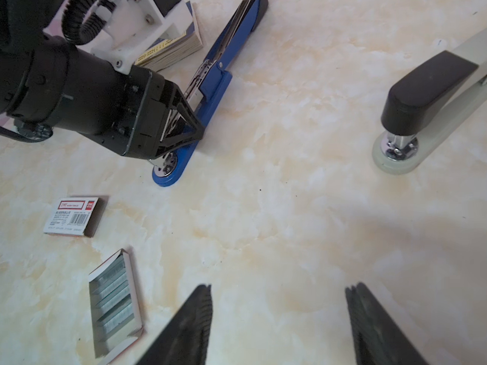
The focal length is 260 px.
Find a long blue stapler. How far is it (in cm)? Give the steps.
Location: (210, 81)
Edge pixels: (194, 76), (224, 92)
Span in the image = sqrt((224 - 194)^2 + (92 - 76)^2) = 34 px
Physical span ≈ 4.0 cm
Depth = focal length * physical span / span in the image = 260 * 4.0 / 34 = 30.6 cm
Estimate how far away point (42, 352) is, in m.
0.23
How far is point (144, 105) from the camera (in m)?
0.19
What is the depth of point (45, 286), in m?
0.27
